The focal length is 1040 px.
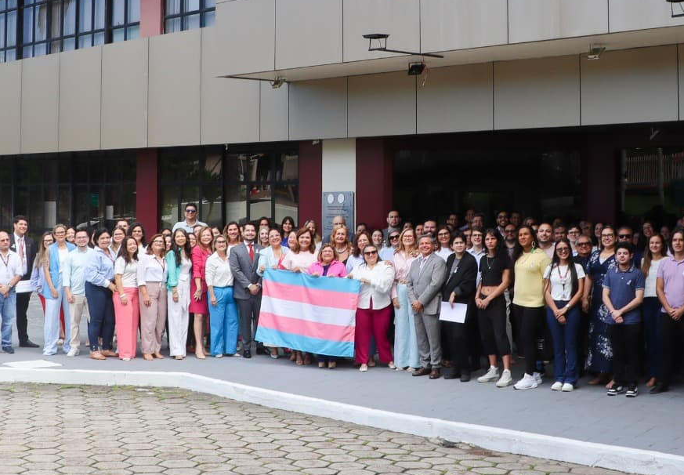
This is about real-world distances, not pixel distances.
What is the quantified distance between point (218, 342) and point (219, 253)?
1.32m

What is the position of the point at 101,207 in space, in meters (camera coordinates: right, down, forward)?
(-5.94, -0.76, 25.85)

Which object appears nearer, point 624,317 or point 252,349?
point 624,317

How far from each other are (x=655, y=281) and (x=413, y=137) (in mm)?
7324

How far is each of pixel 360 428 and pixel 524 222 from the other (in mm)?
4019

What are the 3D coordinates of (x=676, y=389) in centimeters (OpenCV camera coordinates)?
(390, 177, 1220)

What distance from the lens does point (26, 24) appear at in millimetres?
28497

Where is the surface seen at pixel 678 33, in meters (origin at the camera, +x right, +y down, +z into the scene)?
(4.33, -2.62, 13.18)

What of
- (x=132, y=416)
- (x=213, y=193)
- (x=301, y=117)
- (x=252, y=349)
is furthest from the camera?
(x=213, y=193)

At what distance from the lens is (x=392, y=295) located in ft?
46.0

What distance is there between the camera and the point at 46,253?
1568cm

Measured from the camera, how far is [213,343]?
15204 millimetres

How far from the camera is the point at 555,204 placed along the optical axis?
765 inches

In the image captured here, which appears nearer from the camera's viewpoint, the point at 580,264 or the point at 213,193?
the point at 580,264

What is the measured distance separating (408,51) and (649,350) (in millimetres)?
5688

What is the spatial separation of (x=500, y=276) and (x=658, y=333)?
195 cm

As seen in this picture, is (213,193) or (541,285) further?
(213,193)

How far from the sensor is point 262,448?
32.3ft

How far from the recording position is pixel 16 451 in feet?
31.8

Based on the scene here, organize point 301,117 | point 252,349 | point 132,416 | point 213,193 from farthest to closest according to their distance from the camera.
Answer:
point 213,193 → point 301,117 → point 252,349 → point 132,416

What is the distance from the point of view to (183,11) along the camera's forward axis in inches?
906

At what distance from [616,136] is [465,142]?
2689mm

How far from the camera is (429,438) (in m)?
10.4
